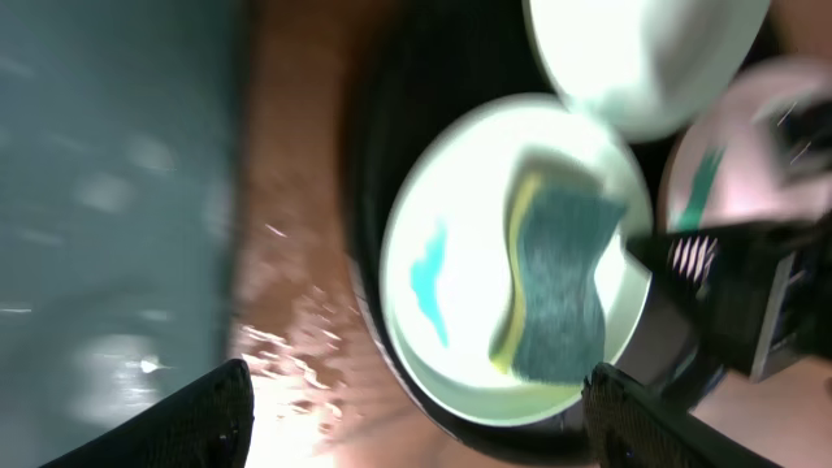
1. Determine where the sponge lies with respect to the gripper's fingertips, reporting x, y, z in cm with camera axes x right, y up, z backward.
[7.8, -3.5, -15.7]
